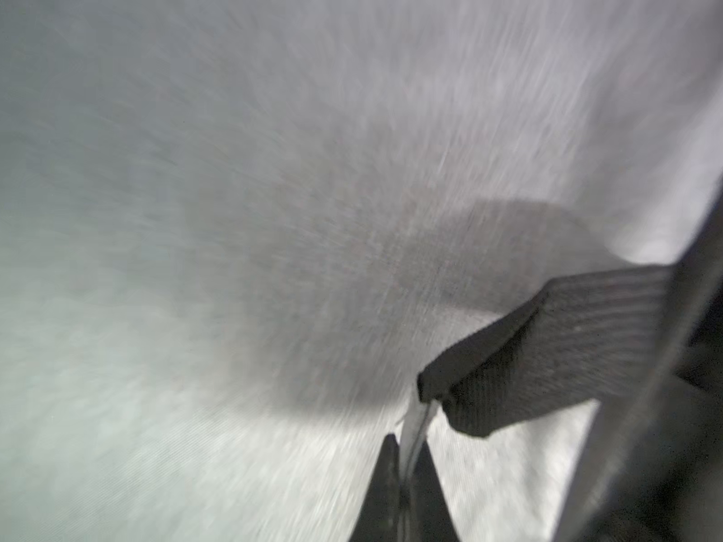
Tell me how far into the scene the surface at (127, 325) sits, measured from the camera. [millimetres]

115 millimetres

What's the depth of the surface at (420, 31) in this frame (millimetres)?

89 millimetres

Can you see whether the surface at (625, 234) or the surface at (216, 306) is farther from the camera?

The surface at (216, 306)

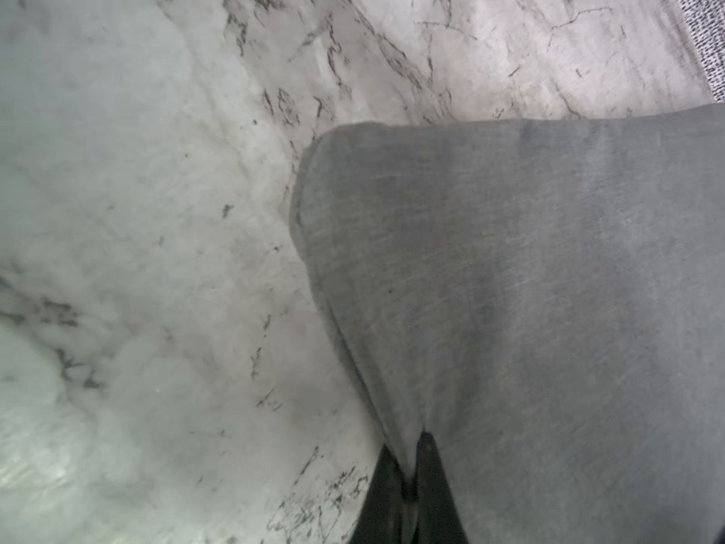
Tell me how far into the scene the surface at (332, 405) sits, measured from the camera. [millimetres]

117 millimetres

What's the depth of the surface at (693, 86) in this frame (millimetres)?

240 millimetres

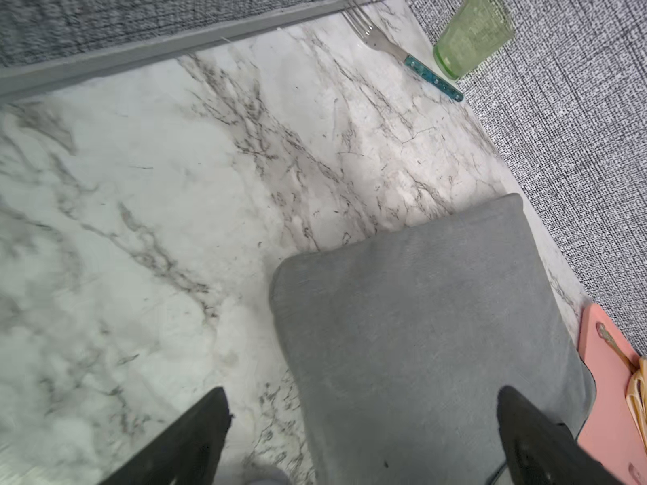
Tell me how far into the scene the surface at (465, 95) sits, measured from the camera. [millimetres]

445 millimetres

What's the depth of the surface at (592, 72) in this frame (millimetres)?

334 millimetres

